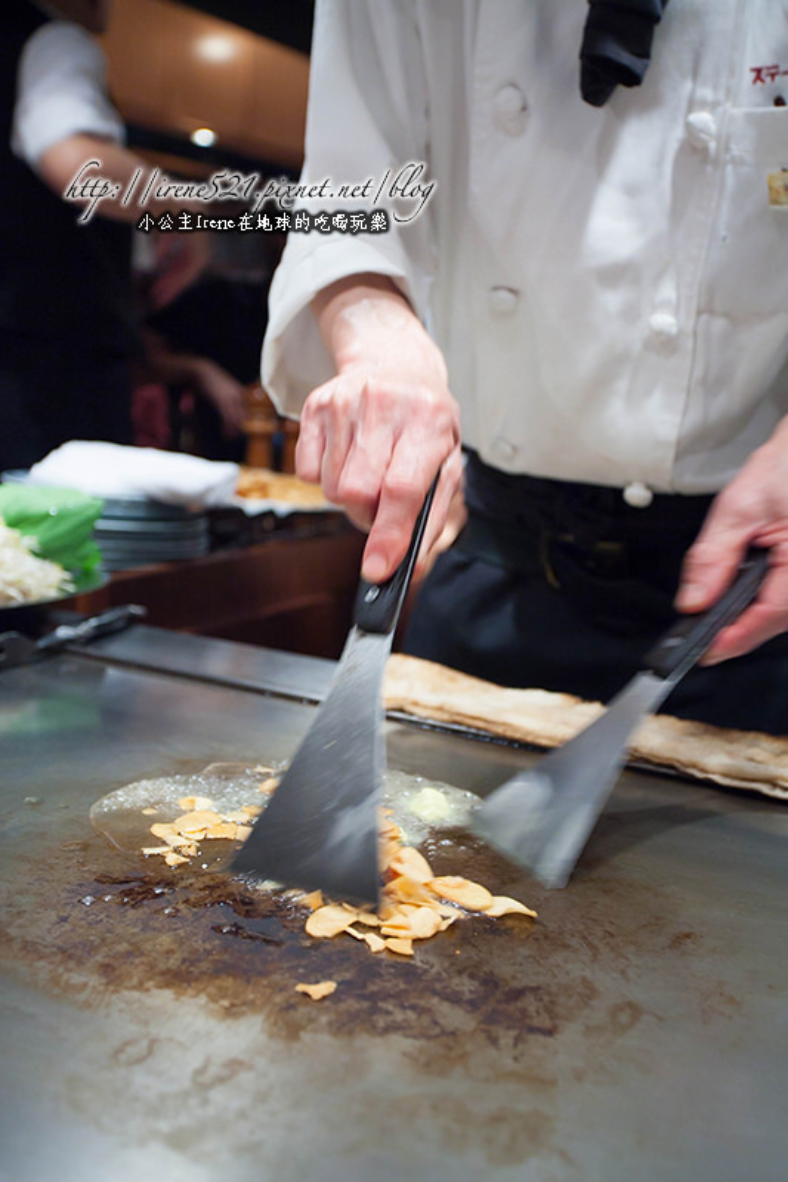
the white folded towel max extent (cm) ... 20.9
